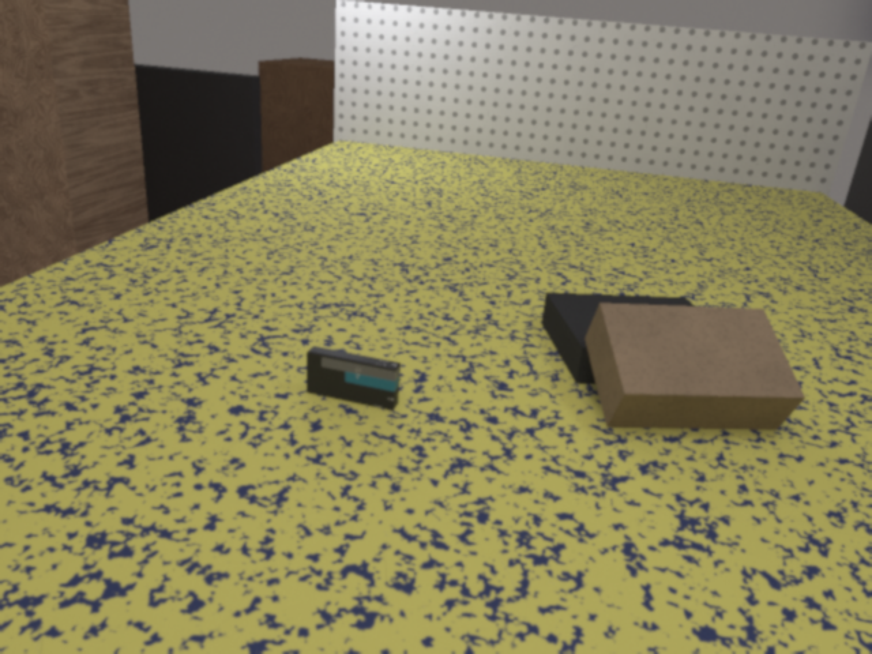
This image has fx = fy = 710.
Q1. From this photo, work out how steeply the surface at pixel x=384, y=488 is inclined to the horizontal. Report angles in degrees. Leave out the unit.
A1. 0

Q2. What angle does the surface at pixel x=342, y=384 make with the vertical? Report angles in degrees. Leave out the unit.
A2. 0

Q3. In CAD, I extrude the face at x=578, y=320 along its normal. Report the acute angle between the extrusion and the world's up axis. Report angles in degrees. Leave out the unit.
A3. 0

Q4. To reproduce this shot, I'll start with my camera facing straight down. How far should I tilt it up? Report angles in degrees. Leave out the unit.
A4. 67

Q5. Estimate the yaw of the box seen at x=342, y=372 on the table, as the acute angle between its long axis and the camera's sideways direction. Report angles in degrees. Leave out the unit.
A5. 16

